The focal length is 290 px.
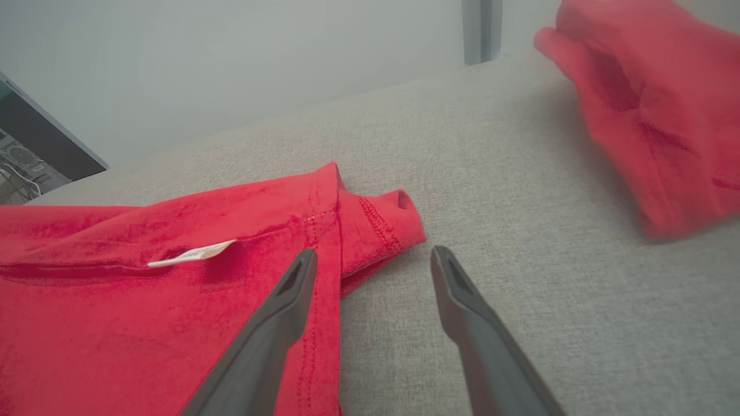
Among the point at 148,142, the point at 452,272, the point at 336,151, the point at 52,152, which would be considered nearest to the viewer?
the point at 452,272

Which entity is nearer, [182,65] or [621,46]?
[621,46]

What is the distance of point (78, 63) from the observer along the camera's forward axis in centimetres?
55.6

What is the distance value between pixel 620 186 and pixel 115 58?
821 mm

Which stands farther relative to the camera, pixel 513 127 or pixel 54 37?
pixel 54 37

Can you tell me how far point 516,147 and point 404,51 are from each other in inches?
17.27

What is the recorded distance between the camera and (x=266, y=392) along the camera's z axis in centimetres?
6.5

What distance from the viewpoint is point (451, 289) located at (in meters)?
0.09

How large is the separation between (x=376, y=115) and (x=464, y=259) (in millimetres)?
183

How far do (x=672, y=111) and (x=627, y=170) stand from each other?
0.092 ft

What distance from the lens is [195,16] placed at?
49.3cm

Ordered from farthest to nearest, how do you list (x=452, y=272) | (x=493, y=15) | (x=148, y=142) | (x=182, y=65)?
1. (x=148, y=142)
2. (x=182, y=65)
3. (x=493, y=15)
4. (x=452, y=272)

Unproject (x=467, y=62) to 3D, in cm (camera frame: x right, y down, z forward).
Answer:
(18.7, -32.1, 54.1)

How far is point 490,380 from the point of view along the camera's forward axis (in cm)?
6.1

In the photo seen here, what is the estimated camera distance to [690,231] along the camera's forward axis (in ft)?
0.39

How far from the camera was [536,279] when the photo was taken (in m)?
0.14

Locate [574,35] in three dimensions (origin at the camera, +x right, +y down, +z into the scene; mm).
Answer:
(120, -115, 163)

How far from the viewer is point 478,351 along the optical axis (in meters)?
0.07

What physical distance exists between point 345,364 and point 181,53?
67.6cm

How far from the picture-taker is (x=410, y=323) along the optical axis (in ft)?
0.45

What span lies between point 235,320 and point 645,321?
18.9 cm

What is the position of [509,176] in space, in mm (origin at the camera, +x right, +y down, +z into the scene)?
(87, -34, 178)

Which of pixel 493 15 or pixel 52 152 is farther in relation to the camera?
pixel 52 152
